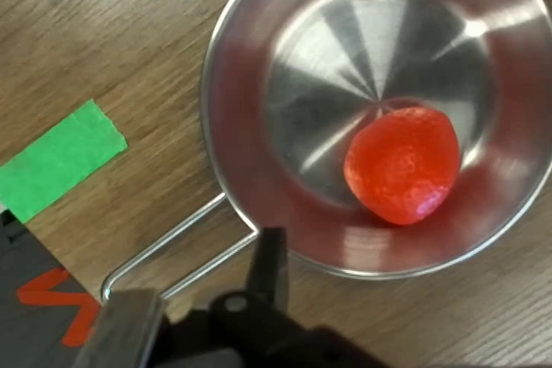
Before I do anything, I need to know how wide the red ball is.
1) 9.5 cm
2) 5.1 cm
2
How far does the camera sit from the frying pan?
1) 23.2 cm
2) 13.0 cm
1
Camera distance of the red ball?
1) 41.3 cm
2) 23.3 cm
3) 13.1 cm
2
